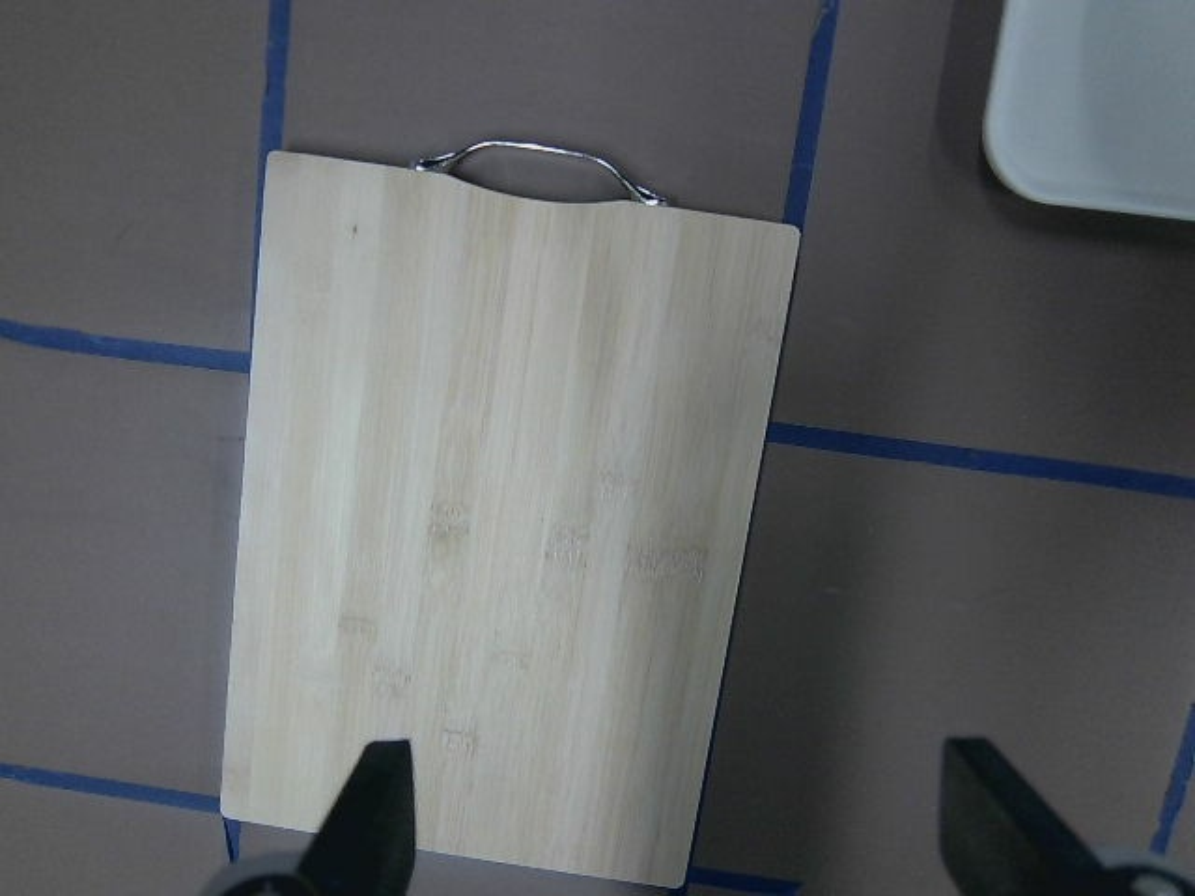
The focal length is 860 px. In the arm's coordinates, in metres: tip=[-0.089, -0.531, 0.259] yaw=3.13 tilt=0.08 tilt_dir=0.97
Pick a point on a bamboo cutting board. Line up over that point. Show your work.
Bamboo cutting board: pixel (512, 392)
Going straight down, the gripper lands at: (651, 485)
Offset right in the image ~ -0.064 m
Offset up in the image ~ 0.043 m
Image right, in the arm's axes = (cos(yaw), sin(yaw)) = (cos(3.13), sin(3.13)) = (-1.000, 0.012)
Image up, in the arm's axes = (-sin(yaw), cos(yaw)) = (-0.012, -1.000)
Move = offset right * image right + offset up * image up = -0.064 * (-1.000, 0.012) + 0.043 * (-0.012, -1.000) = (0.063, -0.044) m
Target = tip + move = (-0.089, -0.531) + (0.063, -0.044) = (-0.026, -0.575) m
Length of the move = sqrt(0.063**2 + (-0.044)**2) = 0.077 m
Lined up to begin with (within 0.02 m)? 0.077 >= 0.02, so no
